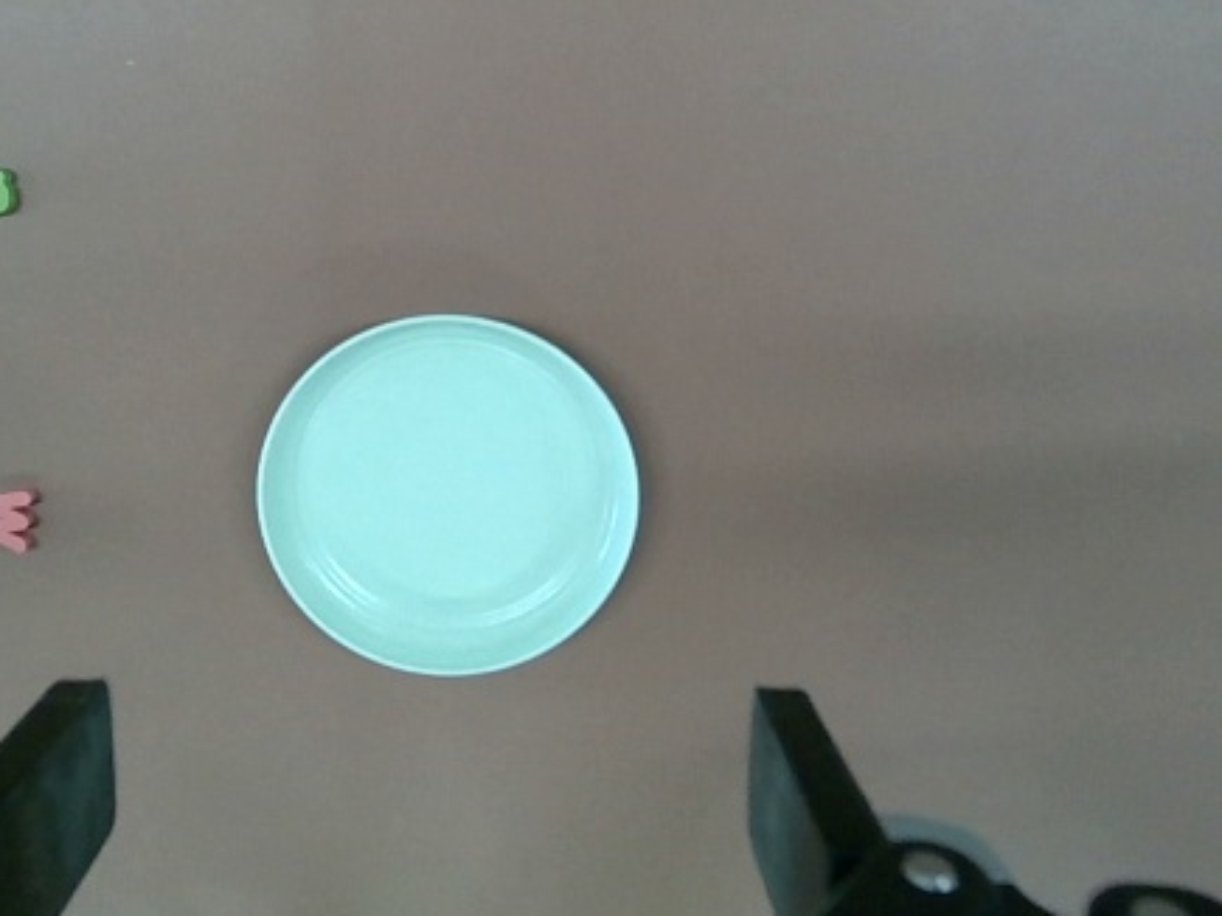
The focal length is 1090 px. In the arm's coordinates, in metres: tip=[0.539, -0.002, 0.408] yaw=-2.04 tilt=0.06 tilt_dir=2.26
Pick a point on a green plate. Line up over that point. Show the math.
Green plate: at (445, 495)
Going straight down, the gripper lands at: (502, 297)
Offset right in the image ≈ -0.032 m
Offset up in the image ≈ -0.107 m
Image right, in the arm's axes = (cos(yaw), sin(yaw)) = (cos(-2.04), sin(-2.04)) = (-0.452, -0.892)
Image up, in the arm's axes = (-sin(yaw), cos(yaw)) = (0.892, -0.452)
Move = offset right × image right + offset up × image up = -0.032 × (-0.452, -0.892) + (-0.107) × (0.892, -0.452) = (-0.081, 0.077) m
New position = tip + move = (0.539, -0.002) + (-0.081, 0.077) = (0.458, 0.075) m
Length of the move = √((-0.081)² + 0.077²) = 0.112 m
Lined up already (within 0.02 m)? 0.112 ≥ 0.02, so no
